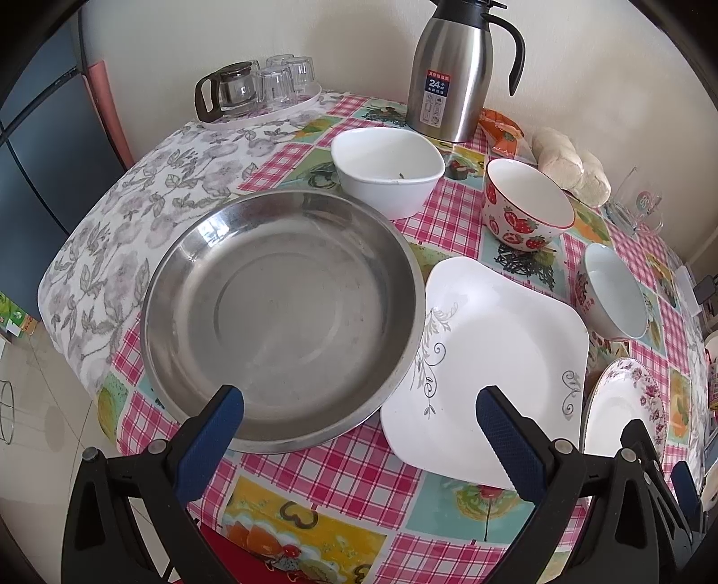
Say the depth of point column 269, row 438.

I'd estimate 15 centimetres.

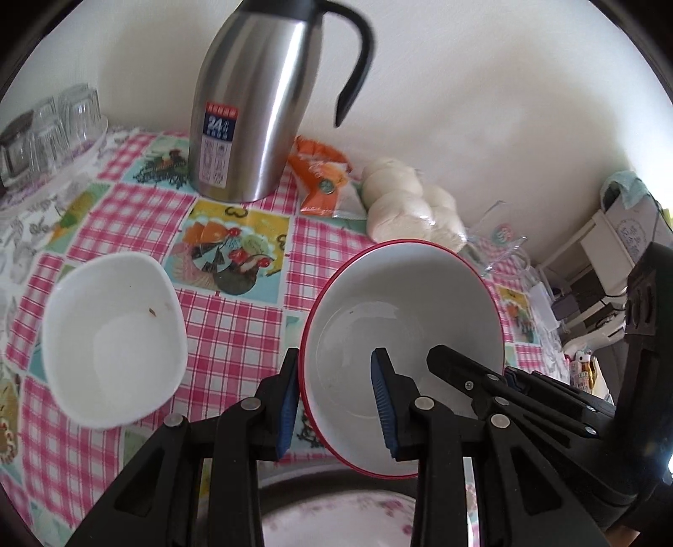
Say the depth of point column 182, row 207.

I'd estimate 24 centimetres.

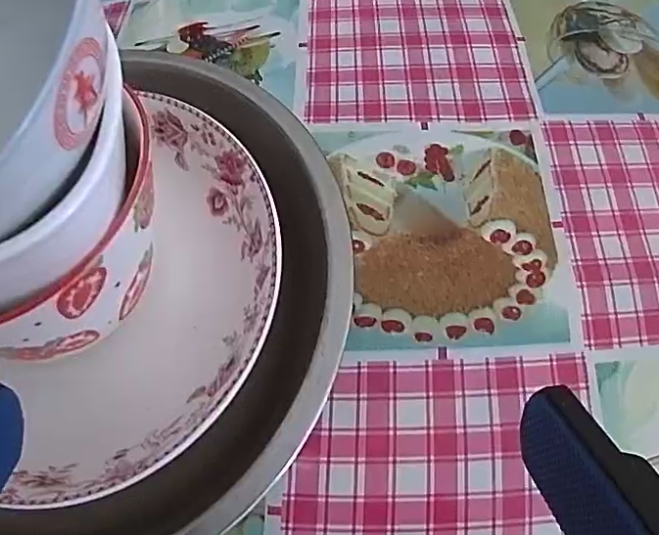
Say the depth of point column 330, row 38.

I'd estimate 33 centimetres.

